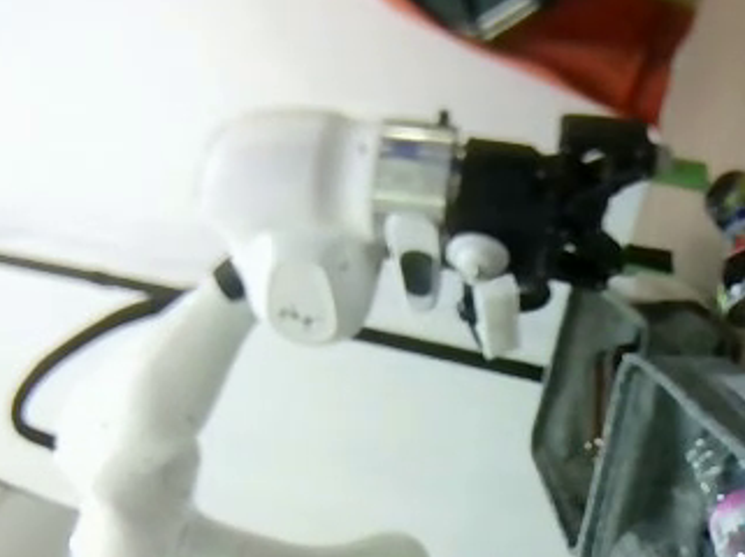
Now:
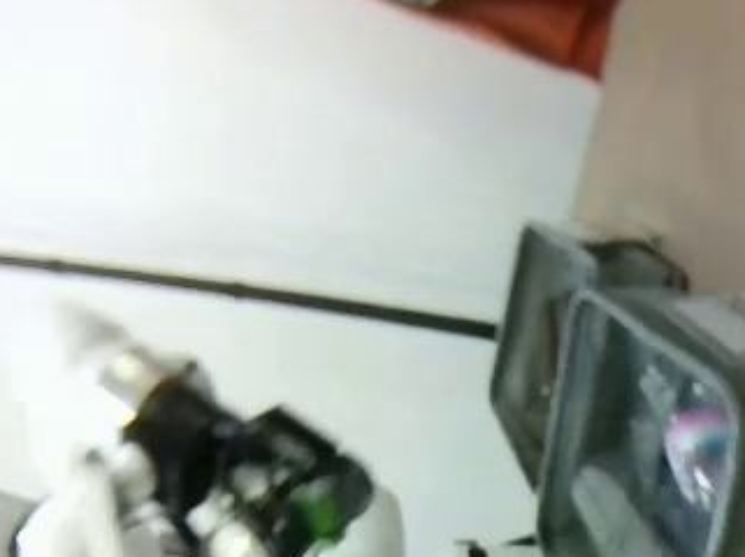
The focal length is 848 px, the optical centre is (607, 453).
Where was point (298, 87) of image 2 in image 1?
[353, 114]
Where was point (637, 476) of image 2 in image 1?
[676, 546]
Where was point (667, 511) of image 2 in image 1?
out of view
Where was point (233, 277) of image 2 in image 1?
hidden
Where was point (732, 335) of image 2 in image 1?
out of view
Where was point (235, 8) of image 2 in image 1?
[294, 30]
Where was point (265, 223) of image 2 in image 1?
hidden
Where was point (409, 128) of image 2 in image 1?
hidden
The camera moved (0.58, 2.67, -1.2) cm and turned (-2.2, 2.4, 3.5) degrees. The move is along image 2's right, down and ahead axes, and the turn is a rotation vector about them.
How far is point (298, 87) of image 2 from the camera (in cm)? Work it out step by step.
In image 1: (353, 114)
Lens distortion: too large to triangulate
Estimated depth ≈ 122.0 cm
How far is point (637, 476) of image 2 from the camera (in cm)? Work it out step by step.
In image 1: (676, 546)
Lens distortion: small
Corrected for the turn = (676, 546) rotated by (2.2, -2.4, -3.5) degrees = (645, 510)
Shift in y = 510 - 476 = 34 px
Pixels from centre = 510 - 453 = 57 px
Depth = (focal length · move down - pixels from centre · move ahead) / shift = (848 · 2.67 - 57 · (-1.2)) / 34 = (2264.16 - (-68.4)) / 34 = 2332.56 / 34 = 68.6 cm
